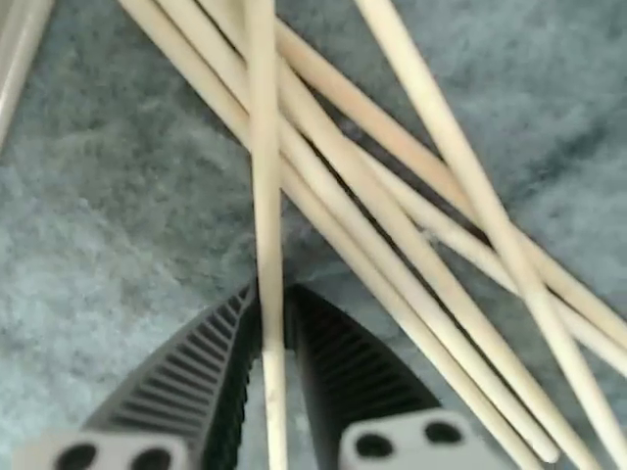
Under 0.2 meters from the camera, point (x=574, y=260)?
yes
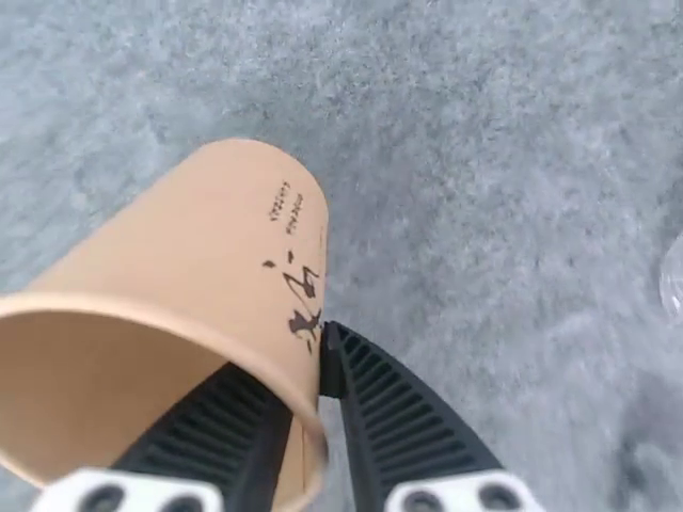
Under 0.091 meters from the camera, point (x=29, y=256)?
no
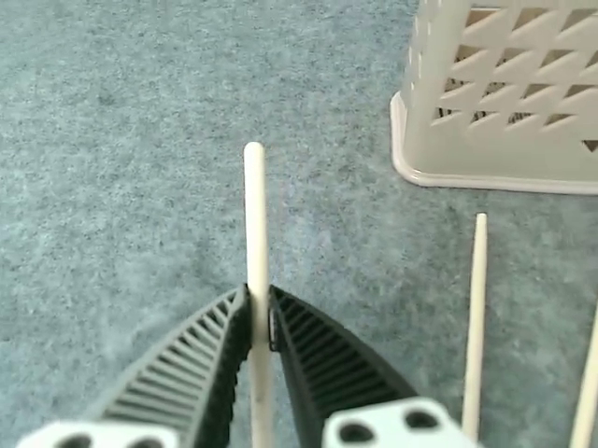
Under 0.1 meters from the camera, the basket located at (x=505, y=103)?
no
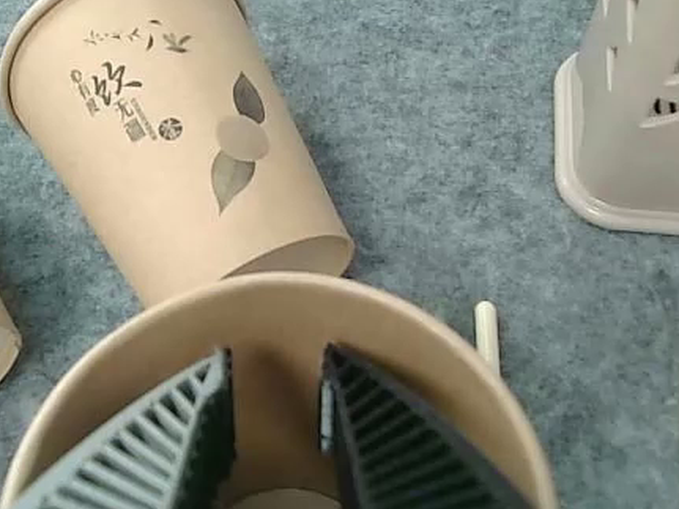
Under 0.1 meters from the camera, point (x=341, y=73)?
no
